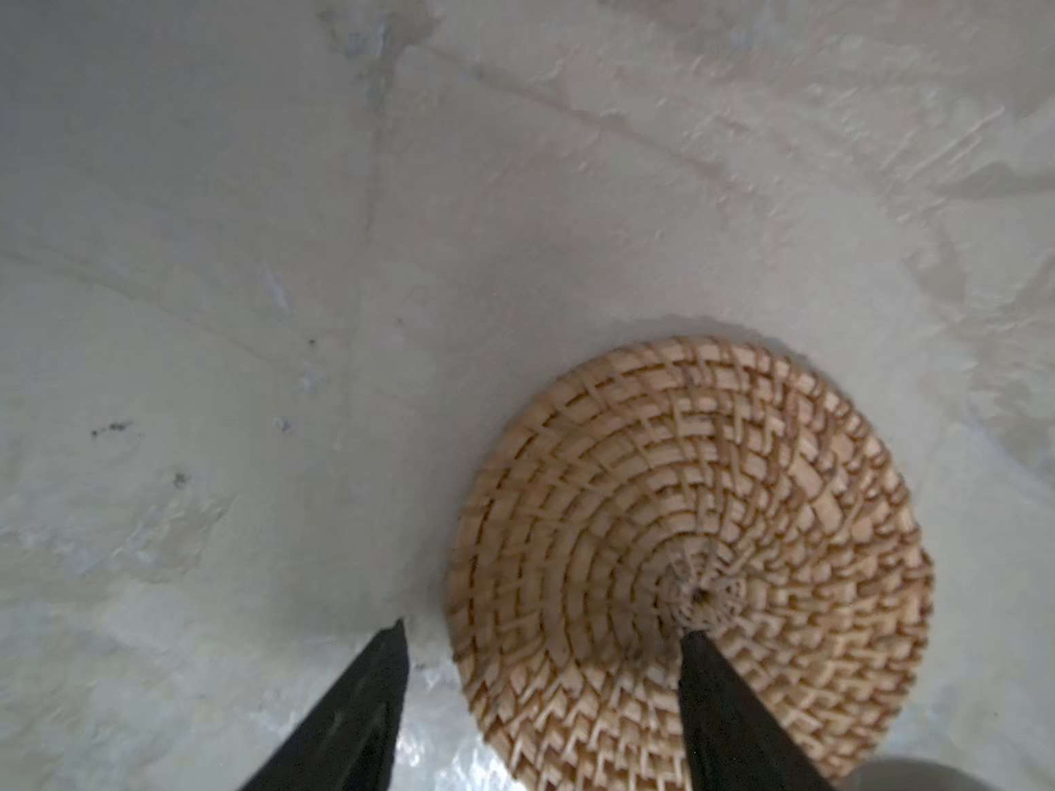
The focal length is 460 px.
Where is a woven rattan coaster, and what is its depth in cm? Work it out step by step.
Pixel: (692, 491)
Endpoints: (452, 639), (911, 514)
Size in pixels = sqrt((911 - 452)^2 + (639 - 514)^2) = 476 px
Real size ≈ 10.5 cm
Distance from the camera = focal length * real size / size in pixels = 460 * 10.5 / 476 = 10.1 cm
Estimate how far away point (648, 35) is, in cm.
10.2
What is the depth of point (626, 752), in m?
0.102
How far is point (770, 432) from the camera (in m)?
0.101
